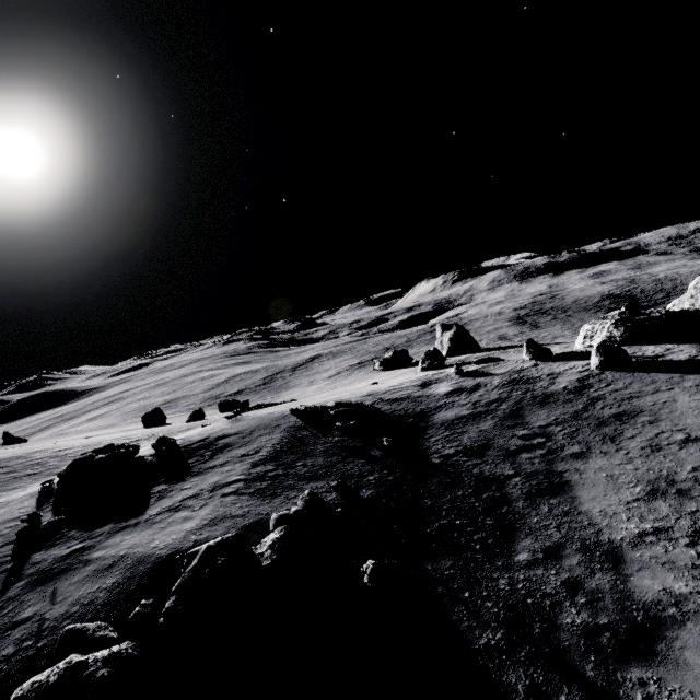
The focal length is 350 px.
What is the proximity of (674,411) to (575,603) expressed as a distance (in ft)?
31.5

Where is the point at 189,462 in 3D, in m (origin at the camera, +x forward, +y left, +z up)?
(14.24, 6.52, -4.56)

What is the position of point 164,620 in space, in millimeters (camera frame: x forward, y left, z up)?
(6363, 3371, -4922)

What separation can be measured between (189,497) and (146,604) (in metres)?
4.52

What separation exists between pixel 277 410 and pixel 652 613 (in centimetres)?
1621

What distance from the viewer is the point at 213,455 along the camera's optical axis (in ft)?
47.3

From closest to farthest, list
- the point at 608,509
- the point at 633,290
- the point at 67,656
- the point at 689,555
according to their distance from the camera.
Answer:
the point at 67,656 → the point at 689,555 → the point at 608,509 → the point at 633,290

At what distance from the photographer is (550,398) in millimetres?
15523

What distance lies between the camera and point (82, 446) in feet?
78.0

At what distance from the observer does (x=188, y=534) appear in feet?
30.0

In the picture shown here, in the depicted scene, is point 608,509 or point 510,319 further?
point 510,319

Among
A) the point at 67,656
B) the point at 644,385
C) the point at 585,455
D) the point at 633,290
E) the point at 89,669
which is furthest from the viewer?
the point at 633,290

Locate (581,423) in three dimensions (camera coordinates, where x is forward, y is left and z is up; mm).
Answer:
(12867, -8504, -2714)

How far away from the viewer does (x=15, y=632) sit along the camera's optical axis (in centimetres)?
739

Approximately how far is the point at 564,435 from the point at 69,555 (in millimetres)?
15557

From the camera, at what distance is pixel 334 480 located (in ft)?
36.7

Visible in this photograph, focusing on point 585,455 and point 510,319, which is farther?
point 510,319

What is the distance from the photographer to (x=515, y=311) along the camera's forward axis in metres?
75.1

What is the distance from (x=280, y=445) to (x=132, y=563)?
6282 mm

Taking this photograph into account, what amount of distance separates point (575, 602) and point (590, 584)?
58cm

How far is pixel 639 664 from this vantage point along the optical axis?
5.48 metres

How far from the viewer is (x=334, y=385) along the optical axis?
49469 millimetres

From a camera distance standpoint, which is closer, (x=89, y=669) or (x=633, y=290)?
(x=89, y=669)
